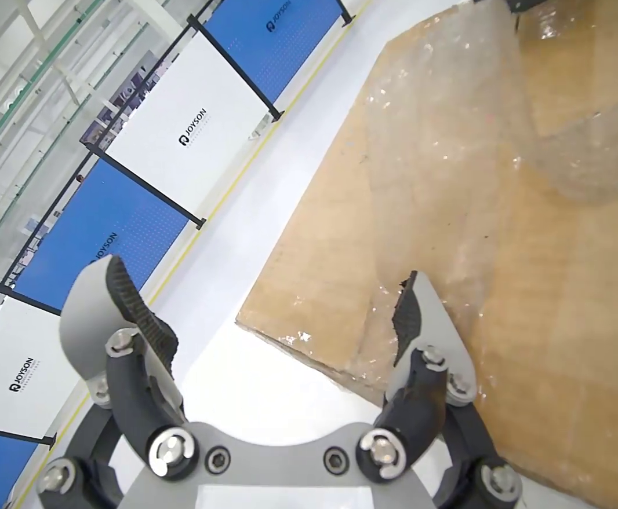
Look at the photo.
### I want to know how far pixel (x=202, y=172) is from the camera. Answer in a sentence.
Measured from the camera, pixel (x=202, y=172) is 268.7 centimetres away.

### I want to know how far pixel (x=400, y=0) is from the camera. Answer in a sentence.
Measured from the camera, pixel (x=400, y=0) is 263.4 centimetres away.

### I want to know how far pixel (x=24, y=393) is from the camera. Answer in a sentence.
Measured from the camera, pixel (x=24, y=393) is 220.2 centimetres away.

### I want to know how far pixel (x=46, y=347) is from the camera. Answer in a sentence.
Measured from the camera, pixel (x=46, y=347) is 224.7 centimetres away.

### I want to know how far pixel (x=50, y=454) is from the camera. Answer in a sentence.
Measured from the camera, pixel (x=50, y=454) is 224.3 centimetres away.

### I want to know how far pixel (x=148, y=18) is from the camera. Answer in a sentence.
Measured from the camera, pixel (x=148, y=18) is 234.7 centimetres away.

